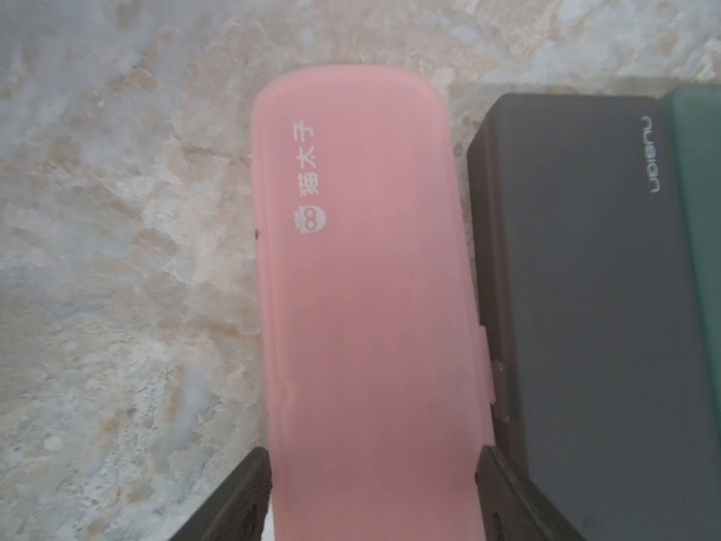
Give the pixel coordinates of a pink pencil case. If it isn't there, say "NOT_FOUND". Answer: (365, 281)
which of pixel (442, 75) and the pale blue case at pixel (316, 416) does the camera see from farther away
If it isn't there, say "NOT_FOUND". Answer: NOT_FOUND
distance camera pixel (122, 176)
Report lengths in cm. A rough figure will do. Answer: 12 centimetres.
